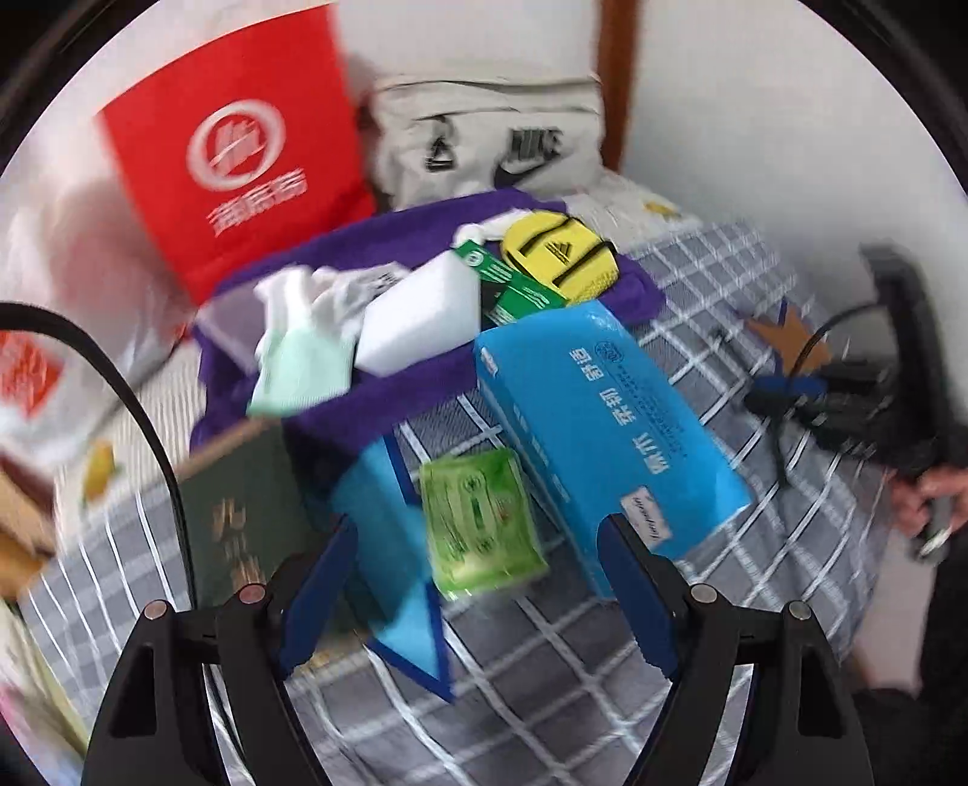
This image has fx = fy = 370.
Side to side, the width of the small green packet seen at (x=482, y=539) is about 5.3 centimetres.
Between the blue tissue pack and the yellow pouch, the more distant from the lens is the yellow pouch.
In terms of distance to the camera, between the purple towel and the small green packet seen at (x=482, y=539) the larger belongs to the purple towel.
